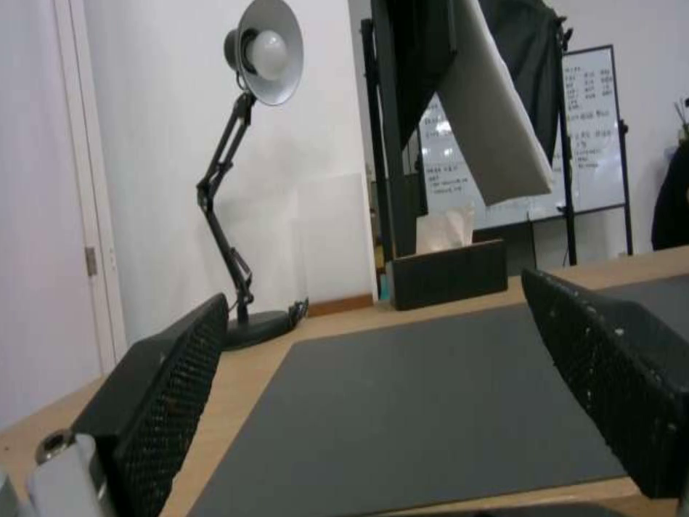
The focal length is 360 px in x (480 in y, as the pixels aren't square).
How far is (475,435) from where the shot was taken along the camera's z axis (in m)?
0.249

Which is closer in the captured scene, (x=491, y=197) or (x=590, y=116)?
(x=491, y=197)

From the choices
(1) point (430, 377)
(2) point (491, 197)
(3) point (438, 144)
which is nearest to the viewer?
(1) point (430, 377)

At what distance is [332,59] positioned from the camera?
0.842 meters

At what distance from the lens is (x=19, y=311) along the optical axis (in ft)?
1.883

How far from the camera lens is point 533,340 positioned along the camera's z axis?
417 mm

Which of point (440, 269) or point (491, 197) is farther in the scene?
point (491, 197)

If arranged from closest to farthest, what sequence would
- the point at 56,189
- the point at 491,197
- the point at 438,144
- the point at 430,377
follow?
1. the point at 430,377
2. the point at 56,189
3. the point at 491,197
4. the point at 438,144

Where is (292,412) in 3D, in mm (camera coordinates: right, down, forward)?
(-48, 106, 326)

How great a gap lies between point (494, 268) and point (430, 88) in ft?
1.434

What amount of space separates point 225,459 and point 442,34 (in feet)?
2.684

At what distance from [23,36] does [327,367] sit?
2.383ft

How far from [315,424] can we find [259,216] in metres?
0.619

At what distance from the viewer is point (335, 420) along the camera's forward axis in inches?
11.61

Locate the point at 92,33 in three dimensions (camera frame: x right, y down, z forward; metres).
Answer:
(-0.594, -0.399, 0.835)

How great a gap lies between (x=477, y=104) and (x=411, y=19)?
12.93 inches

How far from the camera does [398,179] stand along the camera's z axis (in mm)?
954

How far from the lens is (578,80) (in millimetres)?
2359

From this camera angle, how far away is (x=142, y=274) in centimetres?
86.7

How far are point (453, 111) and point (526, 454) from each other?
119.9 cm

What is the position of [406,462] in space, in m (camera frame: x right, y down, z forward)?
(0.040, 0.099, 0.229)

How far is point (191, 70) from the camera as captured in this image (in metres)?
0.841
